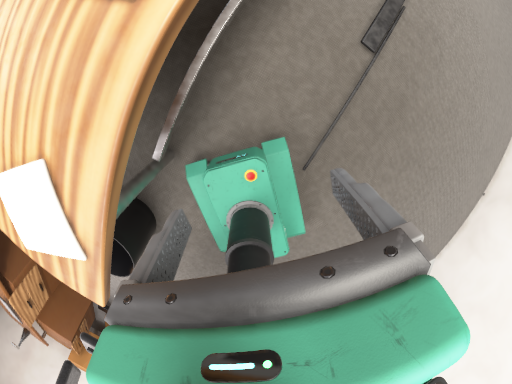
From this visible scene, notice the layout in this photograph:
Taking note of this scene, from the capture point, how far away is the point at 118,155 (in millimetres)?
225

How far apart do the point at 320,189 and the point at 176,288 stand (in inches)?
43.02

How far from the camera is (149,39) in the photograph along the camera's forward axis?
6.38 inches

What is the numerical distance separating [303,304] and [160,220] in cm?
126.5

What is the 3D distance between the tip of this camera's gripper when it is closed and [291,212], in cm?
86.7

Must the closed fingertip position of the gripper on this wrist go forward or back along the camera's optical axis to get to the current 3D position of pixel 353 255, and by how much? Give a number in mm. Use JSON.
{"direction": "back", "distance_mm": 95}

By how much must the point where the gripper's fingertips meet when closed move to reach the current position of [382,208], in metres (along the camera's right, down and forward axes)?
(0.060, 0.001, -0.064)

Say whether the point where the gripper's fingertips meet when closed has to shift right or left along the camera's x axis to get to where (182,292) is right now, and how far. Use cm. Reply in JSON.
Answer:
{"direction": "left", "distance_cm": 2.5}

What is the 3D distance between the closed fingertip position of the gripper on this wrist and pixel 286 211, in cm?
85.9

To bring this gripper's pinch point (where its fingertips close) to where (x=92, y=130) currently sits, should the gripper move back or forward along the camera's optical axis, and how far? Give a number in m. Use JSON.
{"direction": "forward", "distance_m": 0.049}

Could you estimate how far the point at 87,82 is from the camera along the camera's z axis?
0.174 m

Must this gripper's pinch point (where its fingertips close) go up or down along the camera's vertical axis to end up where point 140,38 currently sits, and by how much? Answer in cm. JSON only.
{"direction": "up", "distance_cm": 16.9}

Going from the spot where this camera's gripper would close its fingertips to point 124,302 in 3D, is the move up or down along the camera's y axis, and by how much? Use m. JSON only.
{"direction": "down", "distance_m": 0.034}

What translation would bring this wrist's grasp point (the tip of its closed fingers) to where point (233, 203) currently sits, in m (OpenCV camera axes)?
(-0.090, 0.039, 0.693)

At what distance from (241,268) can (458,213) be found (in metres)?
1.884

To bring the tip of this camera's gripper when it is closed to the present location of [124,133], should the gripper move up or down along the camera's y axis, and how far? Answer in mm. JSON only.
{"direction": "up", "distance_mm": 76}

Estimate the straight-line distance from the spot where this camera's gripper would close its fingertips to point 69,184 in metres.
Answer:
0.293

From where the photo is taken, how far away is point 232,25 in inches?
28.46

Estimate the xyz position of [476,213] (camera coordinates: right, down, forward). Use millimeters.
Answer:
(1987, 194, 1168)

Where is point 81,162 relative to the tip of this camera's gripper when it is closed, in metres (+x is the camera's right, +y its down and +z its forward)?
(-0.238, -0.047, 0.067)
